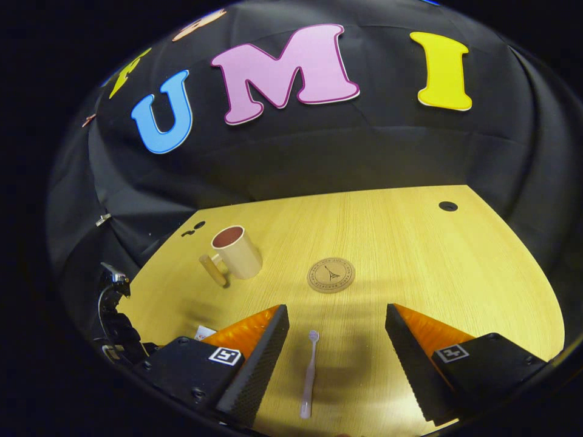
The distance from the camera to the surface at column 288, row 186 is 25.0 inches.
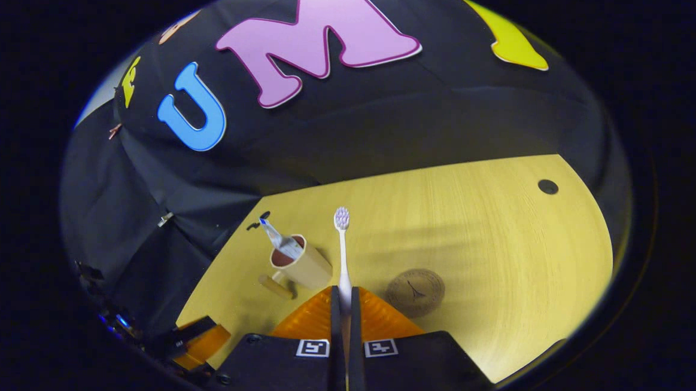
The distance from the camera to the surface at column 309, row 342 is 2.3 inches.
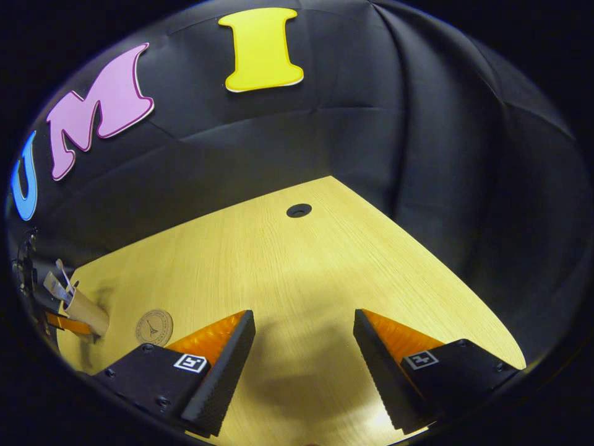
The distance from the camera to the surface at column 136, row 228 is 16.7 inches.
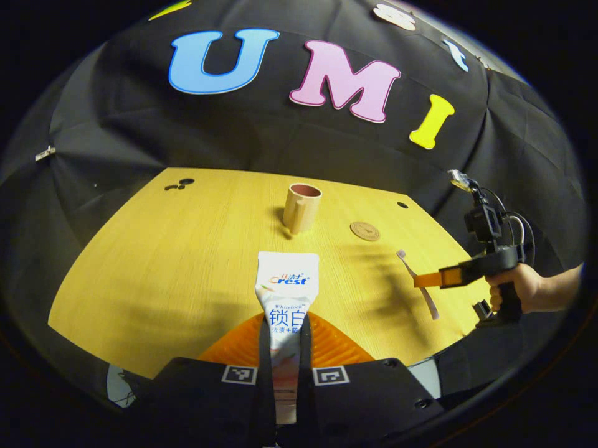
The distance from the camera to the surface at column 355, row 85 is 13.6 inches.
